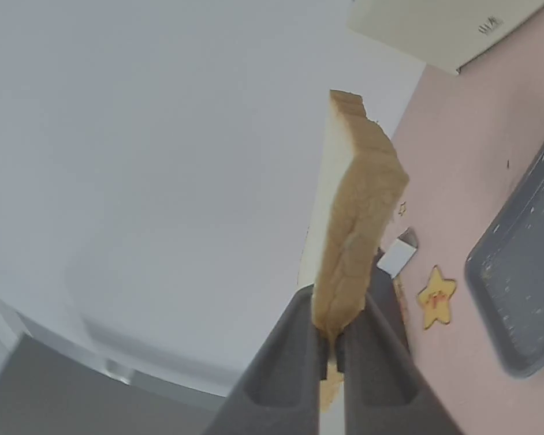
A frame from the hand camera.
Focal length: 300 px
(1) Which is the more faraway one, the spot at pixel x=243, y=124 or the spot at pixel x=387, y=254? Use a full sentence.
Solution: As for the spot at pixel x=243, y=124 and the spot at pixel x=387, y=254, the farther away is the spot at pixel x=243, y=124.
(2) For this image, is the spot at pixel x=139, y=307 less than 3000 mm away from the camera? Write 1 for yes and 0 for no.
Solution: 1
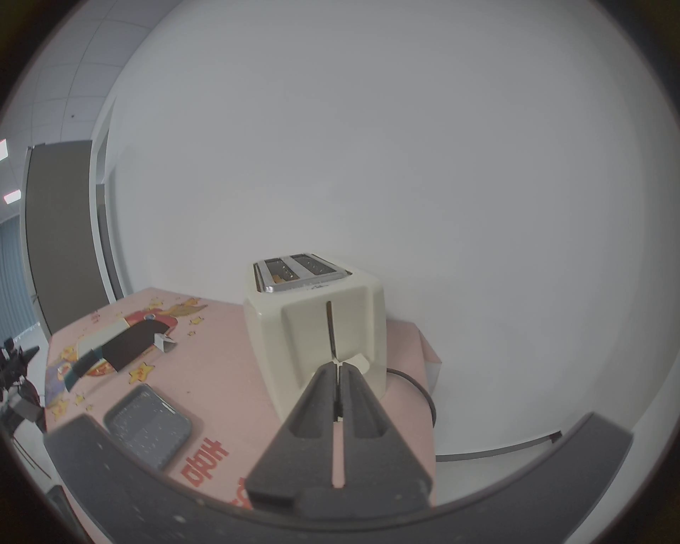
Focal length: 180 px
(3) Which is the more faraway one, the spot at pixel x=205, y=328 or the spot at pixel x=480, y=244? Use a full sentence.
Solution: As for the spot at pixel x=205, y=328 and the spot at pixel x=480, y=244, the farther away is the spot at pixel x=205, y=328.
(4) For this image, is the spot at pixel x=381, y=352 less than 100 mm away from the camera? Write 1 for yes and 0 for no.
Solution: 0
